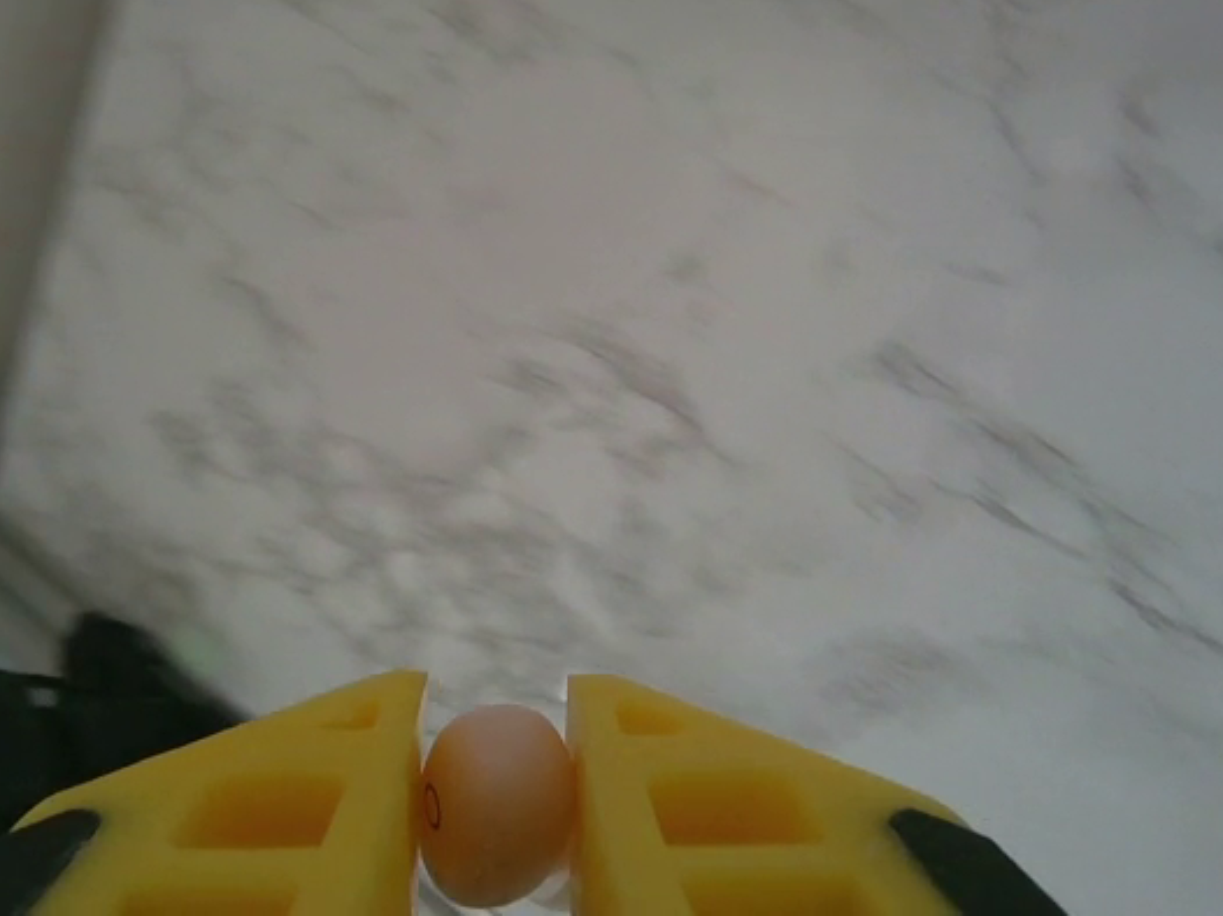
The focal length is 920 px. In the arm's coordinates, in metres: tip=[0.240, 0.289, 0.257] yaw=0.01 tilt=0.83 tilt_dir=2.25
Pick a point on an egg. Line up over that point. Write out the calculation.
Egg: pixel (501, 770)
Spot straight below the gripper: (496, 713)
Error right in the picture ≈ 0.006 m
Error up in the picture ≈ -0.003 m
Picture right, in the arm's axes = (cos(yaw), sin(yaw)) = (cos(0.01), sin(0.01)) = (1.000, 0.010)
Picture up, in the arm's axes = (-sin(yaw), cos(yaw)) = (-0.010, 1.000)
Move = error right * picture right + error up * picture up = 0.006 * (1.000, 0.010) + (-0.003) * (-0.010, 1.000) = (0.006, -0.003) m
New position = tip + move = (0.240, 0.289) + (0.006, -0.003) = (0.246, 0.286) m
Length of the move = sqrt(0.006^2 + (-0.003)^2) = 0.007 m
Lined up already (within 0.02 m)? 0.007 < 0.02, so yes
